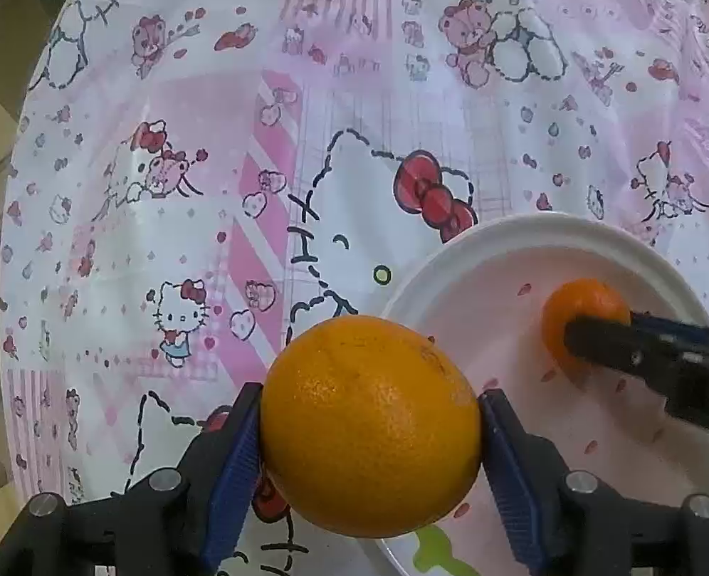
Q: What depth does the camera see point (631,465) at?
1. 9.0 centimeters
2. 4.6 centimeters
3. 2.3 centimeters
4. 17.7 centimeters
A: 4. 17.7 centimeters
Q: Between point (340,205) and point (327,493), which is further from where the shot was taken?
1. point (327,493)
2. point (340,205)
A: 2. point (340,205)
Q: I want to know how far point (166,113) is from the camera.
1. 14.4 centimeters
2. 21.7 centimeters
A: 2. 21.7 centimeters
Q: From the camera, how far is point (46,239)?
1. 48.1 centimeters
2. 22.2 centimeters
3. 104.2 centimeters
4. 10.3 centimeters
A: 2. 22.2 centimeters
